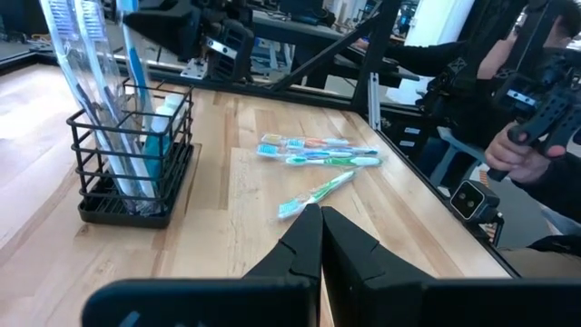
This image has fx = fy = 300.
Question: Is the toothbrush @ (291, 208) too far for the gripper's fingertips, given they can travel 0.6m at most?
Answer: no

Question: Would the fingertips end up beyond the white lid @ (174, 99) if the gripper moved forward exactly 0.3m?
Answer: yes

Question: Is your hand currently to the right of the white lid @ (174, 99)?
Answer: yes

